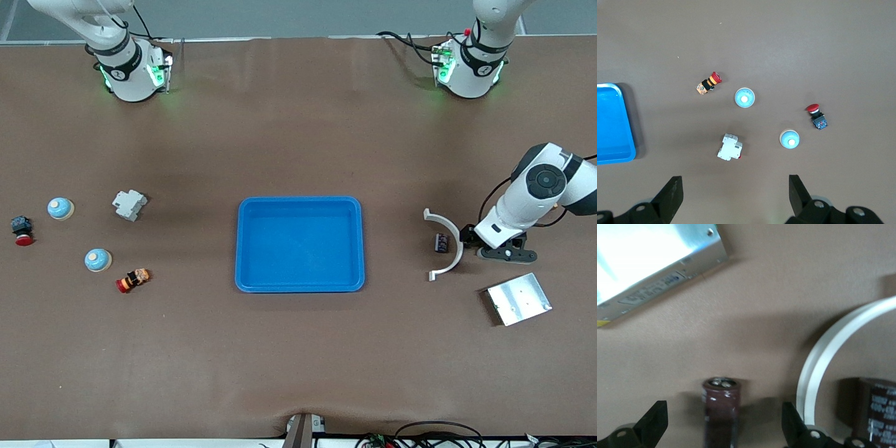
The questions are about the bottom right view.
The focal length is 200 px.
jaw tip to the capacitor at (721, 414) distance - 1.0 in.
